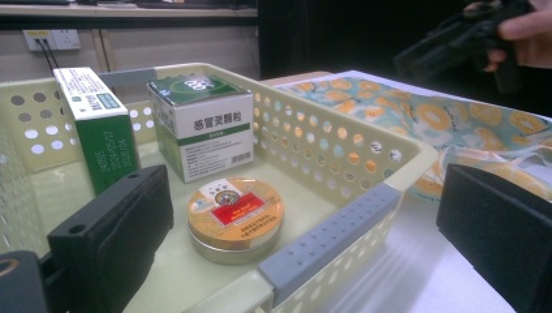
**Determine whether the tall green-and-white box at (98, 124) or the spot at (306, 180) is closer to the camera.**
tall green-and-white box at (98, 124)

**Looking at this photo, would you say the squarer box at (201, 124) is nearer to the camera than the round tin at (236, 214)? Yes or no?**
No

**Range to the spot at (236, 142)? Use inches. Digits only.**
10.9

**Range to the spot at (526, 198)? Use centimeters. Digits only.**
6.5

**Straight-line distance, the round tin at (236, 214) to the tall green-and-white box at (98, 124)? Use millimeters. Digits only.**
102

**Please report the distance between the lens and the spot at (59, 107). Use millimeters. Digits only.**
265

